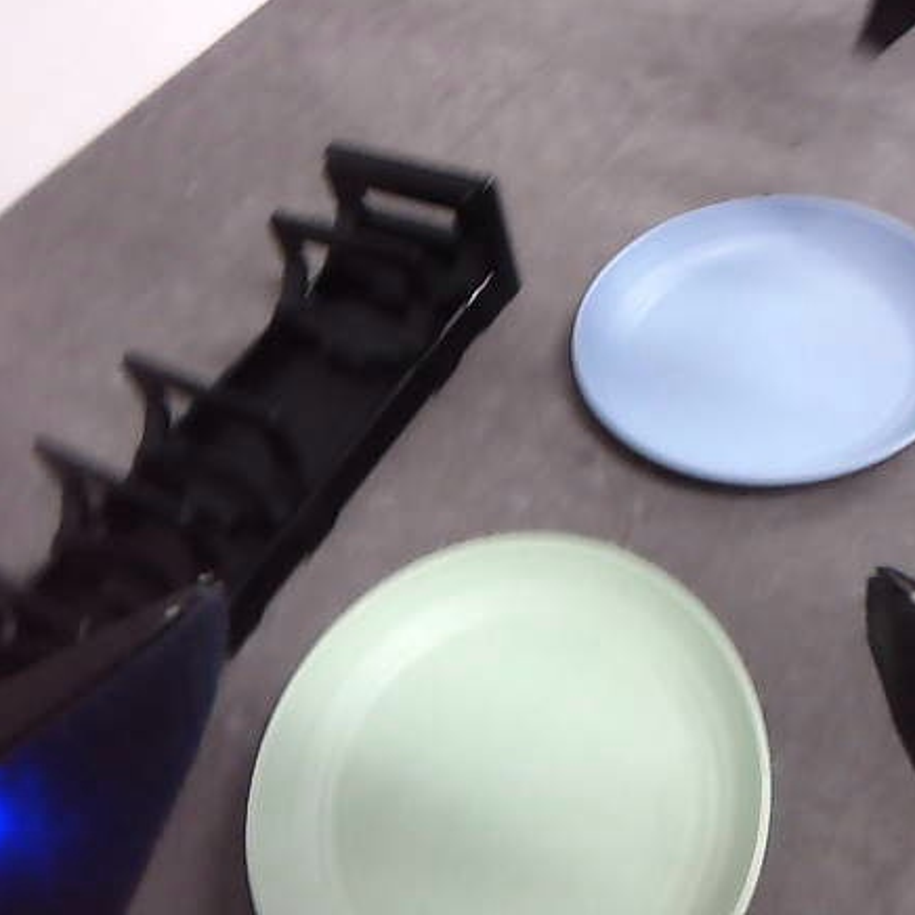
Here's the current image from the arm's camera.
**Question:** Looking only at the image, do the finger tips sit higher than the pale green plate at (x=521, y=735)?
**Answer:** yes

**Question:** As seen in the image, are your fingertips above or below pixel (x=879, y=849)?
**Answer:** above

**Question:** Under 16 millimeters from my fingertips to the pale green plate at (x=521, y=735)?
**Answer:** no

